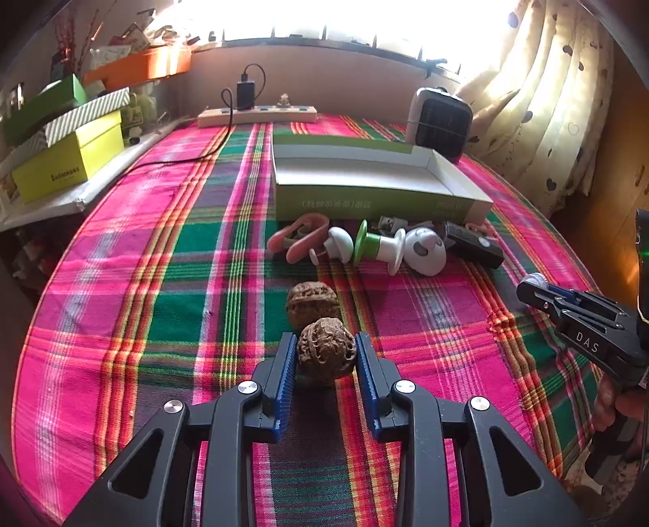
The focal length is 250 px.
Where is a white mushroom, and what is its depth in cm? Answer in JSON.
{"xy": [338, 243], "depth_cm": 16.6}
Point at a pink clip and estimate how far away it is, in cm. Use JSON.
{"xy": [300, 239], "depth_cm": 17.0}
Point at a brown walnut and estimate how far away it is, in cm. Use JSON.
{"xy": [326, 357], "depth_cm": 10.3}
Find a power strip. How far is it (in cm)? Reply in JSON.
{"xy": [257, 115], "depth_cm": 42.5}
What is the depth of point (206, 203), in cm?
21.8
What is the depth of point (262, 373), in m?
0.086
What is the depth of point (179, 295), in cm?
14.6
